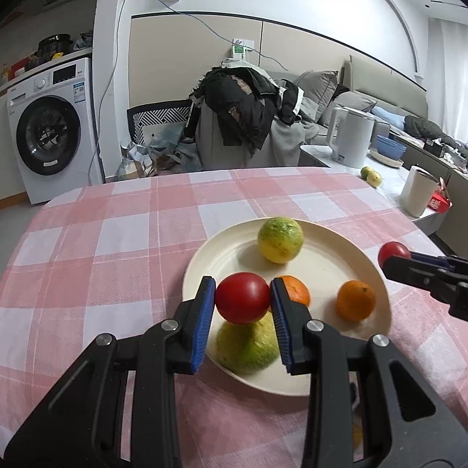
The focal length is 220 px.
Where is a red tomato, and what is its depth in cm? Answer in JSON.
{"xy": [242, 302], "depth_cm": 11.2}
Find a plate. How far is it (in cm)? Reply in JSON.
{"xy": [324, 268], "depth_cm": 27.4}
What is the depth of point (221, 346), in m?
0.148
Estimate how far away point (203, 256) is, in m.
0.249
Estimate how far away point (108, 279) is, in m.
0.235
